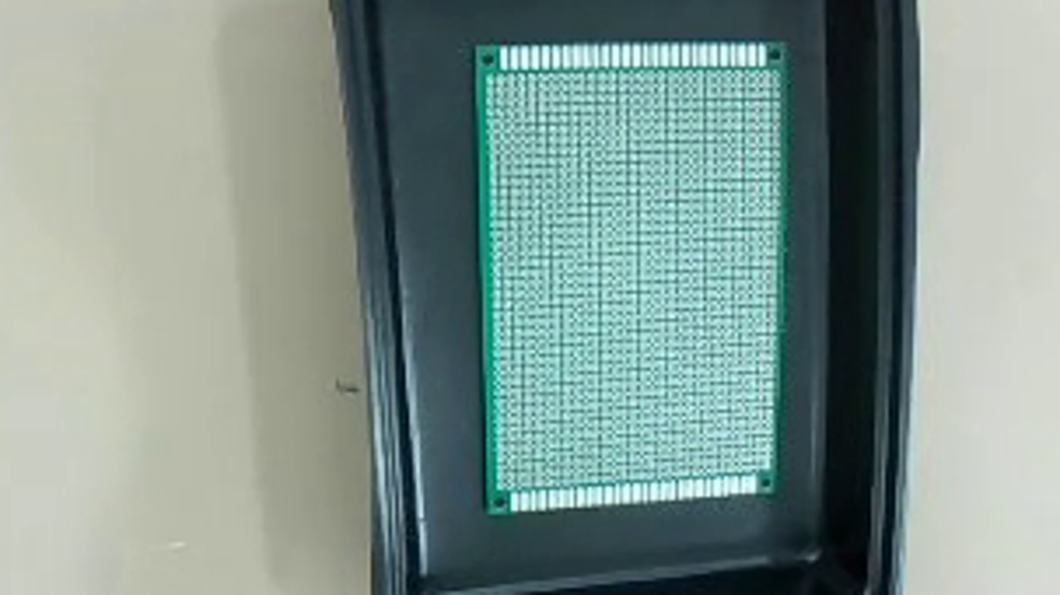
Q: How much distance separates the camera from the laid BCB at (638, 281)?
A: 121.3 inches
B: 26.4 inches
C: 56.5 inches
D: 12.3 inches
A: D
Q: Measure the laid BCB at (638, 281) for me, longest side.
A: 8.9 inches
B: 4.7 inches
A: B
